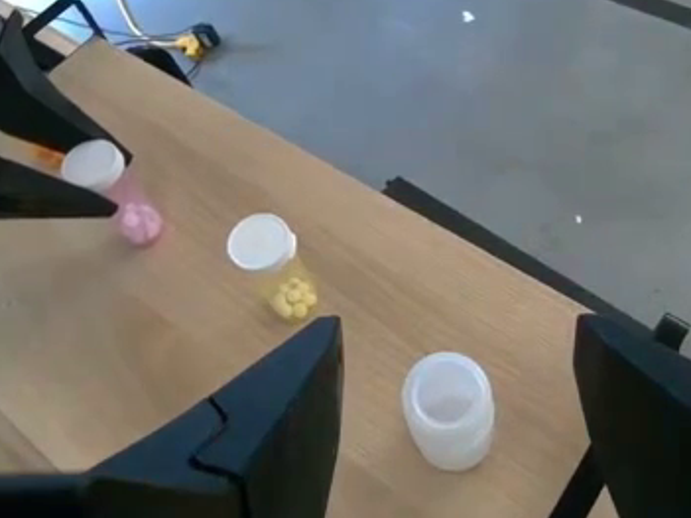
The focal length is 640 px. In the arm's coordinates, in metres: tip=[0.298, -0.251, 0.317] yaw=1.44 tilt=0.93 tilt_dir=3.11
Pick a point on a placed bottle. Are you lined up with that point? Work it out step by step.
Placed bottle: at (262, 243)
Spot straight below the gripper: (493, 510)
Offset right in the image ≈ -0.086 m
Offset up in the image ≈ 0.092 m
Image right, in the arm's axes = (cos(yaw), sin(yaw)) = (cos(1.44), sin(1.44)) = (0.130, 0.991)
Image up, in the arm's axes = (-sin(yaw), cos(yaw)) = (-0.991, 0.130)
Move = offset right × image right + offset up × image up = -0.086 × (0.130, 0.991) + 0.092 × (-0.991, 0.130) = (-0.102, -0.073) m
Target = tip + move = (0.298, -0.251) + (-0.102, -0.073) = (0.196, -0.324) m
Length of the move = √((-0.102)² + (-0.073)²) = 0.125 m
Lined up (within 0.02 m)? 0.125 ≥ 0.02, so no
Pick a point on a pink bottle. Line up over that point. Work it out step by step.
Pink bottle: at (95, 170)
Spot straight below the gripper: (493, 510)
Offset right in the image ≈ -0.171 m
Offset up in the image ≈ 0.136 m
Image right, in the arm's axes = (cos(yaw), sin(yaw)) = (cos(1.44), sin(1.44)) = (0.130, 0.991)
Image up, in the arm's axes = (-sin(yaw), cos(yaw)) = (-0.991, 0.130)
Move = offset right × image right + offset up × image up = -0.171 × (0.130, 0.991) + 0.136 × (-0.991, 0.130) = (-0.157, -0.152) m
Target = tip + move = (0.298, -0.251) + (-0.157, -0.152) = (0.141, -0.403) m
Length of the move = √((-0.157)² + (-0.152)²) = 0.219 m
Lined up before moving (within 0.02 m)? 0.219 ≥ 0.02, so no
